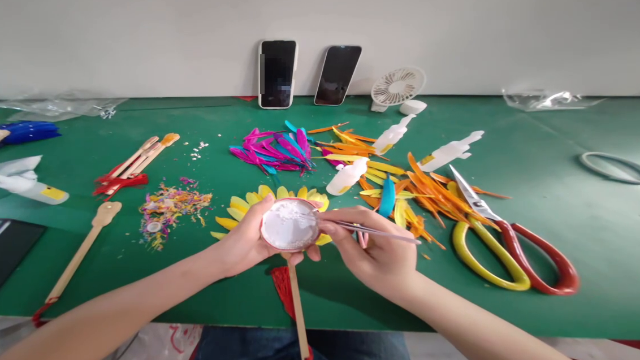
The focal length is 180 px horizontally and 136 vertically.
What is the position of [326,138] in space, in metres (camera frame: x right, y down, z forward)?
(0.012, -0.116, 0.413)

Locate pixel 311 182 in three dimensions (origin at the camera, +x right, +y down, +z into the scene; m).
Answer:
(-0.015, 0.007, 0.325)

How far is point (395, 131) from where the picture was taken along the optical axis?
0.357 m

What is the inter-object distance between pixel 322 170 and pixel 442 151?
0.606 ft

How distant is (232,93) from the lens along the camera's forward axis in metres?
0.462

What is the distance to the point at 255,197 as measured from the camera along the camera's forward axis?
27.6 cm

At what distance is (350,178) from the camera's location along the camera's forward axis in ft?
0.887

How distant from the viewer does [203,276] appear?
0.145 meters

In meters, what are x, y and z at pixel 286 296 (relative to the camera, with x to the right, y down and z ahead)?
(-0.035, 0.170, 0.198)

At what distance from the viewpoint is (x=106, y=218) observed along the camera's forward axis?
0.610ft

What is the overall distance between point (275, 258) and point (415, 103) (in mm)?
557

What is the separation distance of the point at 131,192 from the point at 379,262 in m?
0.359

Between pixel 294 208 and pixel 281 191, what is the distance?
10.0cm

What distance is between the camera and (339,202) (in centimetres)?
31.2

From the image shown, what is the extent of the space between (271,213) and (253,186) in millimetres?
124

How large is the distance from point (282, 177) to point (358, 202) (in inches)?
5.21

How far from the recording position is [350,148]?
1.300ft

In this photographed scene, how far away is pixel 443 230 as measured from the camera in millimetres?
324
